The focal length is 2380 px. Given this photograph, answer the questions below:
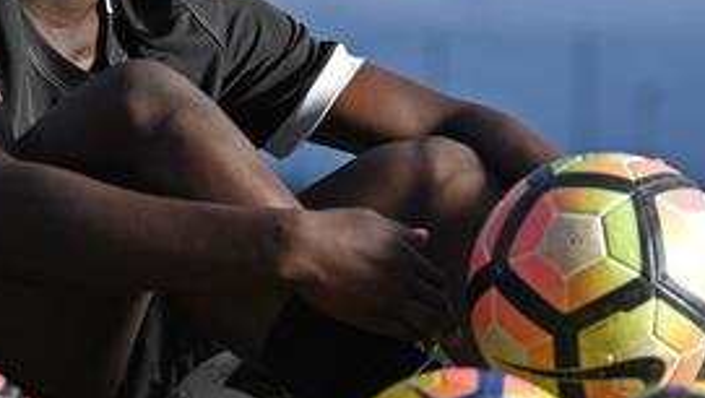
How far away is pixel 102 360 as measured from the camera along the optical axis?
504cm

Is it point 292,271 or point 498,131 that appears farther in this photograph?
point 498,131

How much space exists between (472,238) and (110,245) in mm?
1146

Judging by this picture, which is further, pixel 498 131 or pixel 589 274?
pixel 498 131

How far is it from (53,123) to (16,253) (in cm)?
30

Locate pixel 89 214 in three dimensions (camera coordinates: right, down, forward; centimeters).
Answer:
(-50, 3, 455)

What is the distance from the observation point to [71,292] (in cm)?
480

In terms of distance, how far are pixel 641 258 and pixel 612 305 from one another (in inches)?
5.4

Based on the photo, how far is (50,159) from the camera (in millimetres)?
4754

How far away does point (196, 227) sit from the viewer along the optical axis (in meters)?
4.58

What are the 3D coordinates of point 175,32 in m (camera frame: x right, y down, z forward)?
(-0.45, -0.43, 6.08)

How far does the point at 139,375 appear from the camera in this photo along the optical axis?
5.31 meters

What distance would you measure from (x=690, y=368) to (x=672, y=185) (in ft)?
1.39

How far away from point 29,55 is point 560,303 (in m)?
1.43

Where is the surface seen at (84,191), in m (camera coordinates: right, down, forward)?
(-0.52, -0.01, 4.58)

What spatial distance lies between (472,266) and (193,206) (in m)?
0.80

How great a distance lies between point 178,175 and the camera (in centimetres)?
466

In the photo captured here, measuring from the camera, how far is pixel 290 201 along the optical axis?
15.5ft

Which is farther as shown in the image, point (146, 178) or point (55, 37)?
point (55, 37)

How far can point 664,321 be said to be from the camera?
5.05 meters

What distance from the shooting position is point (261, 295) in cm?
485
